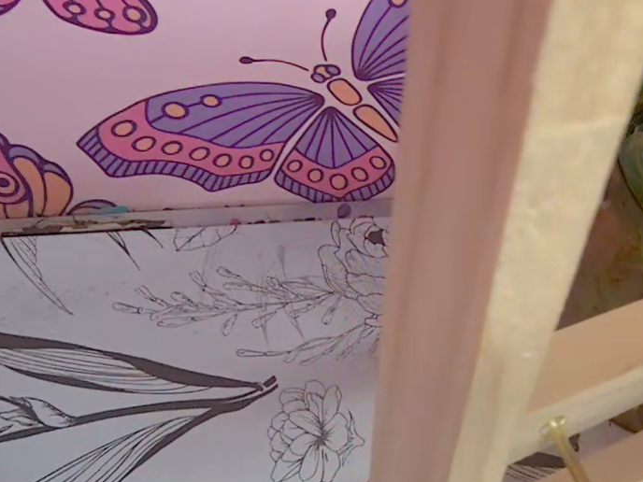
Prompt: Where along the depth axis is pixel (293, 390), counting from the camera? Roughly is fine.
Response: Roughly 42 centimetres.

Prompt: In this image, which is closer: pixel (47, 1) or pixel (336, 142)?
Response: Going with pixel (47, 1).

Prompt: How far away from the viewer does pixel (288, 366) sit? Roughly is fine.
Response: About 43 centimetres.

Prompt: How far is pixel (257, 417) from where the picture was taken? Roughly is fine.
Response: I'd estimate 41 centimetres.

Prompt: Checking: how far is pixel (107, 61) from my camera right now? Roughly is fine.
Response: Depth: 44 centimetres.

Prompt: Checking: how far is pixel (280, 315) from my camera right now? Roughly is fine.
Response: Maybe 46 centimetres.

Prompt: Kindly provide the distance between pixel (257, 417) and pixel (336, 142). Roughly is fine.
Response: About 19 centimetres.

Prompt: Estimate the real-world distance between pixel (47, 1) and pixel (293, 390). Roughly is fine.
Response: My estimate is 24 centimetres.

